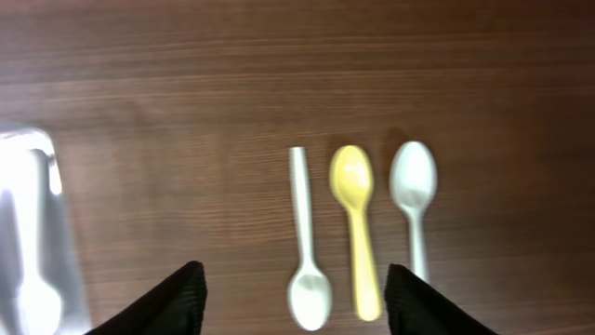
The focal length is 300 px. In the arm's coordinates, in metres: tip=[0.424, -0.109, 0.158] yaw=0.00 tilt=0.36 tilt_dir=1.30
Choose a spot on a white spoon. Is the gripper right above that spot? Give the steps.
White spoon: pixel (414, 178)
Going straight down, the gripper lands at: (276, 191)
Gap right in the picture ≈ 0.117 m
Gap up in the picture ≈ 0.013 m
Picture right, in the arm's axes = (cos(yaw), sin(yaw)) = (cos(0.00), sin(0.00)) = (1.000, 0.000)
Picture up, in the arm's axes = (-sin(yaw), cos(yaw)) = (0.000, 1.000)
Move = gap right * picture right + gap up * picture up = 0.117 * (1.000, 0.000) + 0.013 * (0.000, 1.000) = (0.117, 0.013) m
Goal = tip + move = (0.424, -0.109) + (0.117, 0.013) = (0.541, -0.096) m
Distance to move = sqrt(0.117^2 + 0.013^2) = 0.118 m
Lined up (within 0.02 m)? 0.118 >= 0.02, so no
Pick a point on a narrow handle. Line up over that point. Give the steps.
Narrow handle: pixel (366, 291)
Going straight down, the gripper lands at: (276, 191)
Gap right in the picture ≈ 0.081 m
Gap up in the picture ≈ -0.090 m
Picture right, in the arm's axes = (cos(yaw), sin(yaw)) = (cos(0.00), sin(0.00)) = (1.000, 0.000)
Picture up, in the arm's axes = (-sin(yaw), cos(yaw)) = (0.000, 1.000)
Move = gap right * picture right + gap up * picture up = 0.081 * (1.000, 0.000) + (-0.090) * (0.000, 1.000) = (0.081, -0.090) m
Goal = tip + move = (0.424, -0.109) + (0.081, -0.090) = (0.505, -0.199) m
Distance to move = sqrt(0.081^2 + (-0.090)^2) = 0.121 m
Lined up already (within 0.02 m)? 0.121 >= 0.02, so no
